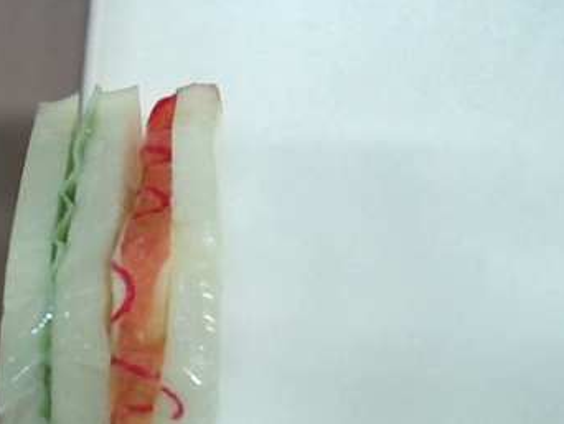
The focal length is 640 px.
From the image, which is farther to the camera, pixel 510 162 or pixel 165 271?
pixel 510 162

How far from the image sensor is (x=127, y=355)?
11.5 cm

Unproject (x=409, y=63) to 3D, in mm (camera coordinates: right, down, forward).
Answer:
(57, -67, 299)

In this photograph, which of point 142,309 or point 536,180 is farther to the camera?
point 536,180

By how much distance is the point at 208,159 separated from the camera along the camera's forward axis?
137 mm

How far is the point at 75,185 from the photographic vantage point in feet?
0.426

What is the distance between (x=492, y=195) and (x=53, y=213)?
0.238 meters

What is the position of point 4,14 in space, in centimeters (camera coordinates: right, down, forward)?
(-12.4, -8.8, 27.1)

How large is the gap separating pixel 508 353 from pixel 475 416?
0.037m

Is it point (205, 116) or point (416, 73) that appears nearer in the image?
point (205, 116)

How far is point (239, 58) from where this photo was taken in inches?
11.32

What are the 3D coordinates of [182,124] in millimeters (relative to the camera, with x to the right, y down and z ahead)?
(-22, -19, 140)

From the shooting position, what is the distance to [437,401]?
33.6 centimetres

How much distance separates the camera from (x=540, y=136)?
31.4 cm

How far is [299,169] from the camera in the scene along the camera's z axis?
302 mm

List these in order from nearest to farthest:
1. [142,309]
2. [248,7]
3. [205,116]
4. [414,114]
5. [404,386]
[142,309] < [205,116] < [248,7] < [414,114] < [404,386]

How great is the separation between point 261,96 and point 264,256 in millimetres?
75

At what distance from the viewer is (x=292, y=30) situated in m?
0.288

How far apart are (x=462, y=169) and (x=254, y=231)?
10.1 cm

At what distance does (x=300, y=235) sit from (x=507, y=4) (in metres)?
0.138

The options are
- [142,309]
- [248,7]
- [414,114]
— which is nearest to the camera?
[142,309]

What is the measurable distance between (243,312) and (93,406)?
0.667 feet

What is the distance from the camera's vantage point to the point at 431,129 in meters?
0.306
